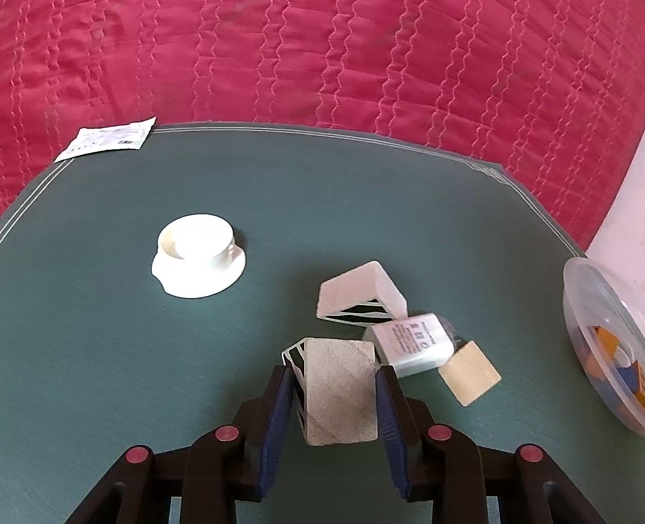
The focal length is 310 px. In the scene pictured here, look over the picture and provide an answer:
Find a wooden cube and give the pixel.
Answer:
[469, 379]

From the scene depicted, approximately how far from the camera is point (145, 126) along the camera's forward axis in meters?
0.38

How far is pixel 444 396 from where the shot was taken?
0.15m

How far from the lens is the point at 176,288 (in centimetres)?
17.6

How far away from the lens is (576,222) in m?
0.64

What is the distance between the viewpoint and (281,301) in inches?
7.43

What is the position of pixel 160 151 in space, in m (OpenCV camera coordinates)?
(-0.204, -0.143, 0.336)

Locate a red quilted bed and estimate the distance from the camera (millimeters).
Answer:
(335,40), 386 millimeters

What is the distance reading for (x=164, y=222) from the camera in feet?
0.76

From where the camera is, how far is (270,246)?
0.23 meters

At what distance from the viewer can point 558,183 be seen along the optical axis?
564 mm

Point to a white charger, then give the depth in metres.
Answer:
[410, 350], 0.150 metres

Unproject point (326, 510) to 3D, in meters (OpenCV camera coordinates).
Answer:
(0.000, 0.104, 0.101)

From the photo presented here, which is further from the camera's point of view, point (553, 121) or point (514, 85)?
point (553, 121)

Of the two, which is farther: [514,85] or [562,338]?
[514,85]

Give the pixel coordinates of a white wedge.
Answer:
(362, 292)

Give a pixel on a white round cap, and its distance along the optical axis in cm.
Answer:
(198,262), 17.3 cm

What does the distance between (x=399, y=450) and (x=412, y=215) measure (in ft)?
0.86

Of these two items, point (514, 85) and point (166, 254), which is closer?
point (166, 254)

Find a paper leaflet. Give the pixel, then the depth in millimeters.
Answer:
[108,143], 334 millimeters

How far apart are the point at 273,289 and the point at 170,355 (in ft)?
0.25

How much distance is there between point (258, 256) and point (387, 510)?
175 mm

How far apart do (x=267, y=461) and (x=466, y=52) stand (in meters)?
0.58
